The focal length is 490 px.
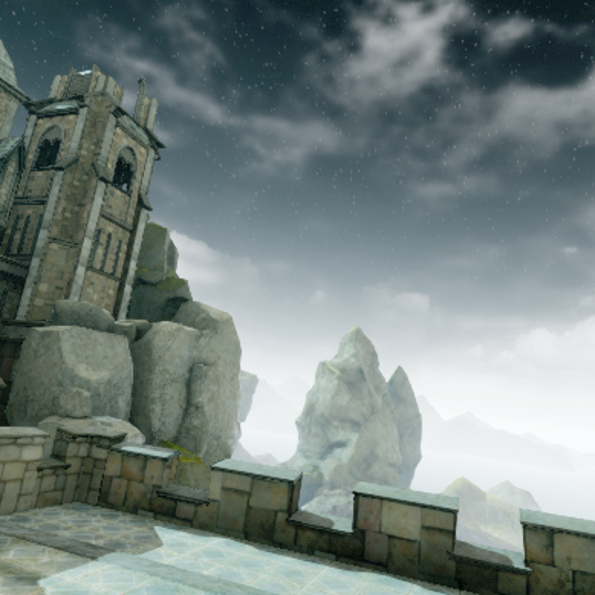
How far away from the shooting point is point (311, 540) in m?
11.8

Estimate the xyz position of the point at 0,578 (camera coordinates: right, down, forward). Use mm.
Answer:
(-4696, 4434, 8051)

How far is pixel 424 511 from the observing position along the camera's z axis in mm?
11074

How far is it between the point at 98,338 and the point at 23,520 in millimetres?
14981

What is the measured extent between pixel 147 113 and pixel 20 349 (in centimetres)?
1859

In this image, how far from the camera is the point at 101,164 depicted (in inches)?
1170

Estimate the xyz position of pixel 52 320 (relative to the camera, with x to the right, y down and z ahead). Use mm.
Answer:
(-13137, 1178, 26495)

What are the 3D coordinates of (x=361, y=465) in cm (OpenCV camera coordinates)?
(892, 2317, 6923)

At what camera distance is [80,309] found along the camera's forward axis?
26.2 meters

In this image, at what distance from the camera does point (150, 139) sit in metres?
33.9

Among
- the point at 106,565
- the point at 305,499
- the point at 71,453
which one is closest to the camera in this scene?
the point at 106,565

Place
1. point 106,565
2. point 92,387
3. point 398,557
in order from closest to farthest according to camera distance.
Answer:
point 106,565, point 398,557, point 92,387

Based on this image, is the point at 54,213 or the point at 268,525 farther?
the point at 54,213

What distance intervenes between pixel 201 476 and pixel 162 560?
16085mm

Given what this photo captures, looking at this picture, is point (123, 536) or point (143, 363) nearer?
point (123, 536)

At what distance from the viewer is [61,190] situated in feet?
92.4

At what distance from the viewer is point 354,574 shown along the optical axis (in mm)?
10713

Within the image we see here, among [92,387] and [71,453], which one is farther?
[92,387]

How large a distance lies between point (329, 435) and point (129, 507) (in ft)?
208

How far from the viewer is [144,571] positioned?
9053 mm

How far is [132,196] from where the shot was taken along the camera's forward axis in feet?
106

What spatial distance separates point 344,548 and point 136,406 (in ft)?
61.9

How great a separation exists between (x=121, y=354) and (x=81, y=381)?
281 centimetres
